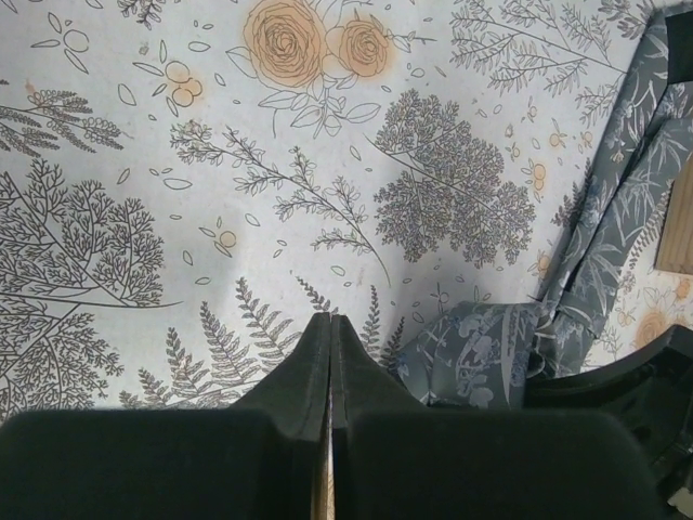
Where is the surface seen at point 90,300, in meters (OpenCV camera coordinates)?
(-0.103, 0.016, 0.185)

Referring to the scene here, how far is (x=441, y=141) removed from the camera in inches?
10.15

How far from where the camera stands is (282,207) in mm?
219

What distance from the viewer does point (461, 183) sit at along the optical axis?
10.59 inches

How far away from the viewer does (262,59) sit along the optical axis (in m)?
0.206

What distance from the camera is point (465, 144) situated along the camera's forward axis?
10.49 inches

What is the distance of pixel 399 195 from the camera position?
0.249 m

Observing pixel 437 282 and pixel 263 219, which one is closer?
pixel 263 219

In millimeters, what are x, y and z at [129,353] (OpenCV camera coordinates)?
(-92, 40, 195)

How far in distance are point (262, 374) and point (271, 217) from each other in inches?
2.99

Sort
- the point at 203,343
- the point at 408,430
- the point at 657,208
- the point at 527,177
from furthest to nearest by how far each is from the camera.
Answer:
the point at 657,208, the point at 527,177, the point at 203,343, the point at 408,430

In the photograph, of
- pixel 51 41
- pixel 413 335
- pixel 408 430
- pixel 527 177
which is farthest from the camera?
pixel 527 177

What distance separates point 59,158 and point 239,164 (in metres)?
0.070

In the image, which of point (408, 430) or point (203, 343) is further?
point (203, 343)

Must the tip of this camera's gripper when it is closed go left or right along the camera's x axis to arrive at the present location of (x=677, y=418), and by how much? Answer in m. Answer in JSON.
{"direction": "right", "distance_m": 0.114}

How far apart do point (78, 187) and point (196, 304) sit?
67 mm

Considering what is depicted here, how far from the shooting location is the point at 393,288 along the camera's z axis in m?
0.255

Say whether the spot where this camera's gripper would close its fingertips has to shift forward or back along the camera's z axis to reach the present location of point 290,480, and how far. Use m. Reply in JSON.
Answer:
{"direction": "back", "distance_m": 0.101}

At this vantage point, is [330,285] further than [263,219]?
Yes

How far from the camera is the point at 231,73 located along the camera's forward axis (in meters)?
0.200

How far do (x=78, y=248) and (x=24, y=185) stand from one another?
29 mm

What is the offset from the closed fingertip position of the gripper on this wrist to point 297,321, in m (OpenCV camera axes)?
(-0.020, 0.010, 0.081)

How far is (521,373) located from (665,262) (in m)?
0.238

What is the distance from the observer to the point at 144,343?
19.7 cm

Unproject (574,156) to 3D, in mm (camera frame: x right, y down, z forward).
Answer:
(152, -69, 312)

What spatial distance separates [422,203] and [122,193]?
15.0 centimetres

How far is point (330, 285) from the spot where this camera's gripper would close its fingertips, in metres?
0.088
